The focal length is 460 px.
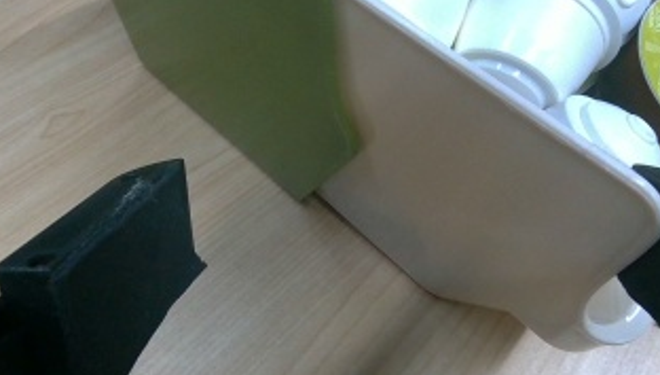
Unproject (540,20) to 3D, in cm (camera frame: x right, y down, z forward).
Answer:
(5.7, -4.5, 11.9)

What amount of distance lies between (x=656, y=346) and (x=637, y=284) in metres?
0.123

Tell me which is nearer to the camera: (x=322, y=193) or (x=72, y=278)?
(x=72, y=278)

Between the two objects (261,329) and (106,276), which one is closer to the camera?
(106,276)

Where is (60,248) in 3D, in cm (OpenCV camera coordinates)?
(-3.7, 0.8, 6.6)

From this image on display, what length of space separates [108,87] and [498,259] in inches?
8.21

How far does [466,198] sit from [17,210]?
0.619 feet

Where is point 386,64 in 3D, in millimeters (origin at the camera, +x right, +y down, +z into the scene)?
(11, -24, 89)

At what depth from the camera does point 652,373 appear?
0.161 metres

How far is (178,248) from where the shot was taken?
91 mm

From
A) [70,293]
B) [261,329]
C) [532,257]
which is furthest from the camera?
[261,329]

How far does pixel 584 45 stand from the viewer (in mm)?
122

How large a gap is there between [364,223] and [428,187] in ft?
0.232

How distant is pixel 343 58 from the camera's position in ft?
0.362

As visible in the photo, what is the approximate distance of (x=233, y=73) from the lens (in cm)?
15.8

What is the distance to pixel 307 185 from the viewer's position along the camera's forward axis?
0.579 ft

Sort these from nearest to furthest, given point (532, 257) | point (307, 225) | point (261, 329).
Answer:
1. point (532, 257)
2. point (261, 329)
3. point (307, 225)

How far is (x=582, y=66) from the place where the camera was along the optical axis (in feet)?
0.407

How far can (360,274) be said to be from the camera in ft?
0.599

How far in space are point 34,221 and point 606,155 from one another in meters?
0.209

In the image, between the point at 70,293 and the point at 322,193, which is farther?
the point at 322,193

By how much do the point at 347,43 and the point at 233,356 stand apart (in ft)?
0.391

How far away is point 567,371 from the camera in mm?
163
